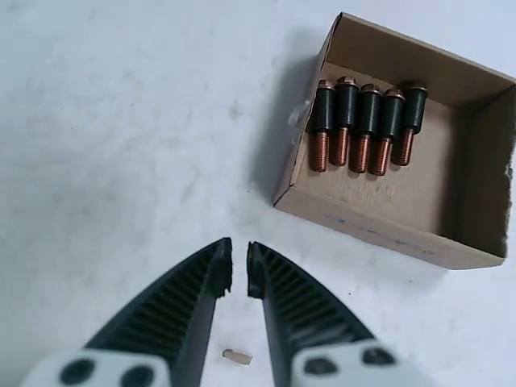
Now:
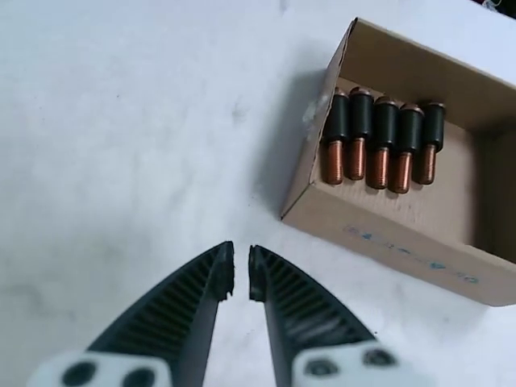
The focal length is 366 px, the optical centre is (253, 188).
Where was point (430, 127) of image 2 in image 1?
[409, 112]
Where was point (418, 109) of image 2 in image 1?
[399, 95]
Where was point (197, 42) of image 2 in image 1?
[196, 39]
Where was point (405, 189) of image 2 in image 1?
[382, 172]
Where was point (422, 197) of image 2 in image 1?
[399, 176]
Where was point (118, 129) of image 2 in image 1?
[133, 134]
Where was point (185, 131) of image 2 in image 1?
[189, 131]
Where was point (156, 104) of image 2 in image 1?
[162, 107]
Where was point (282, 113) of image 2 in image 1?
[275, 105]
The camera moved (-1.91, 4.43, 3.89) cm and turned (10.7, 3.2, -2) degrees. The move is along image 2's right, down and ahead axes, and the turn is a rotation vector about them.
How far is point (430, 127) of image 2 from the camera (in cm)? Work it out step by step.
Match in image 1: (409, 112)
Lens distortion: small
Corrected for the turn = (409, 112) rotated by (-10.7, -3.2, 2) degrees = (384, 187)
Parallax in y = 187 - 127 = 60 px
Pixels from centre = 187 - 188 = -1 px
Depth = (focal length * move down - pixels from centre * move ahead) / parallax = (366 * 4.43 - (-1) * 3.89) / 60 = (1621.38 - (-3.89)) / 60 = 1625.27 / 60 = 27.1 cm
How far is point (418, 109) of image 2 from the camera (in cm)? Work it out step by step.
Match in image 1: (399, 95)
Lens distortion: small
Corrected for the turn = (399, 95) rotated by (-10.7, -3.2, 2) degrees = (374, 171)
Parallax in y = 171 - 109 = 62 px
Pixels from centre = 171 - 188 = -17 px
Depth = (focal length * move down - pixels from centre * move ahead) / parallax = (366 * 4.43 - (-17) * 3.89) / 62 = (1621.38 - (-66.13)) / 62 = 1687.51 / 62 = 27.2 cm
